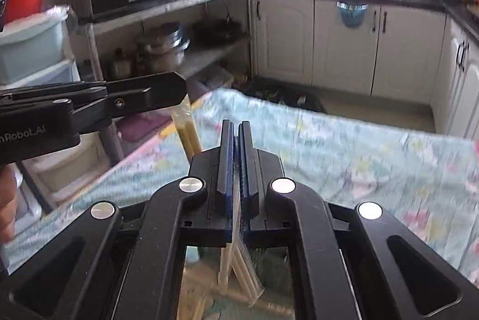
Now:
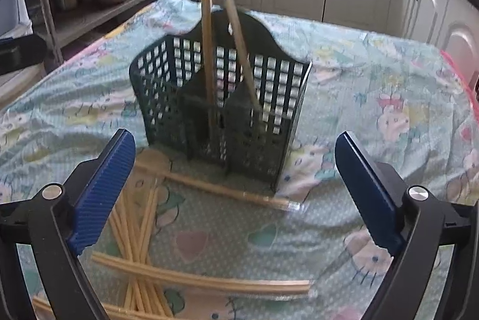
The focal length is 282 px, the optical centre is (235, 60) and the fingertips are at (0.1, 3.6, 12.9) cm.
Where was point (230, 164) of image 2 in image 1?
[265, 281]
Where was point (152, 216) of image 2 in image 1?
[199, 318]
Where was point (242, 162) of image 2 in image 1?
[275, 280]
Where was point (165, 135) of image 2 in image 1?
[214, 251]
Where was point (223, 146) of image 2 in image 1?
[260, 266]
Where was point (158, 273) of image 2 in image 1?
out of view
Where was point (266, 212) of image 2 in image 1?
out of view
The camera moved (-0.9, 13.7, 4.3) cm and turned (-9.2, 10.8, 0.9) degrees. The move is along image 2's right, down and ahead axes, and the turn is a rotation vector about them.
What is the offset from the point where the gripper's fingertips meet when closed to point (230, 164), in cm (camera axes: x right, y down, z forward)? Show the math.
Same point in image 1: (265, 281)
Lens distortion: too large to triangulate
Depth ~ 29.7 cm
Right of the camera ~ -0.5 cm
Down from the camera ~ 11.5 cm
From the fingertips = (right, down, depth) - fingertips = (-0.5, 11.5, 29.7) - (0.1, 3.6, 12.9) = (-0.6, 7.9, 16.8) cm
Would closing now pinch that exact spot? no
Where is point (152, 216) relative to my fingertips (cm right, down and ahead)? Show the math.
Same point in image 1: (199, 318)
Lens distortion: too large to triangulate
Depth ~ 23.8 cm
Right of the camera ~ -8.2 cm
Down from the camera ~ 15.3 cm
From the fingertips = (right, down, depth) - fingertips = (-8.2, 15.3, 23.8) - (0.1, 3.6, 12.9) = (-8.3, 11.7, 10.9) cm
Would closing now pinch that exact spot? no
